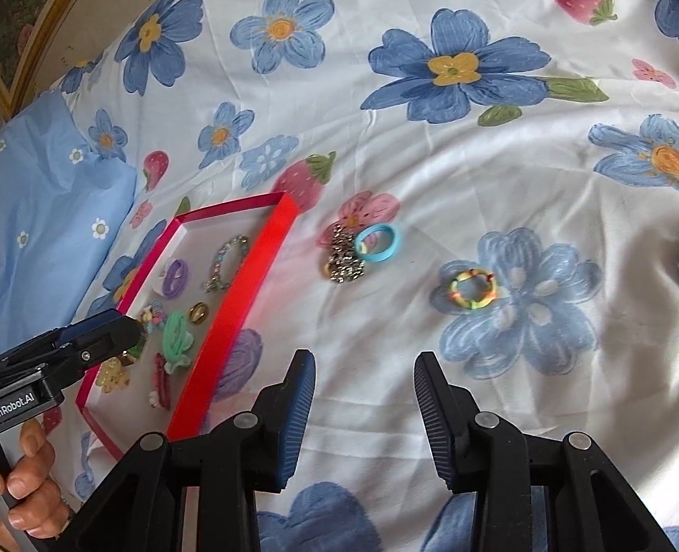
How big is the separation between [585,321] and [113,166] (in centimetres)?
93.7

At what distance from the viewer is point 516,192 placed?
21.3 centimetres

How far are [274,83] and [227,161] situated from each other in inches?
6.30

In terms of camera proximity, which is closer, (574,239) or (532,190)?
(574,239)

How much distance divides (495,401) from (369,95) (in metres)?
0.45

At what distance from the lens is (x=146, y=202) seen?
2.074ft

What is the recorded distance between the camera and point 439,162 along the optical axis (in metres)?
0.28

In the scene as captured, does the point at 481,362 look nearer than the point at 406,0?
Yes

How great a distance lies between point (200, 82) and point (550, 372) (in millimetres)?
673

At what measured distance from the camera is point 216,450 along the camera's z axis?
6.7 centimetres

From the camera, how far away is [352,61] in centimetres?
43.9

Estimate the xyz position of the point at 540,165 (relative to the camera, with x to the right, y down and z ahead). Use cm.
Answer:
(16.1, -9.0, 21.6)

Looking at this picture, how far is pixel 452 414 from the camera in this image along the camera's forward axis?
79 mm

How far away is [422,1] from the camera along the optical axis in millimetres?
359

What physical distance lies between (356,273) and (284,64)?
426 mm

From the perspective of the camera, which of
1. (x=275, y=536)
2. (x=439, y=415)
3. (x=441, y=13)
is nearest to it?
(x=439, y=415)

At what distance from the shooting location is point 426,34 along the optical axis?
1.269 ft

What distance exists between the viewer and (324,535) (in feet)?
0.40

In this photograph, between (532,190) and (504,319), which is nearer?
(504,319)

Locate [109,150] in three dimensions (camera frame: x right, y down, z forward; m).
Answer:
(-0.628, -0.333, 0.667)

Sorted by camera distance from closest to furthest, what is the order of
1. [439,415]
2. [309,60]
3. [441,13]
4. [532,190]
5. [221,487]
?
[221,487], [439,415], [532,190], [441,13], [309,60]

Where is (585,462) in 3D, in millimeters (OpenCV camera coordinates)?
(59, 46, 52)

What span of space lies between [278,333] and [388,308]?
8.5 cm
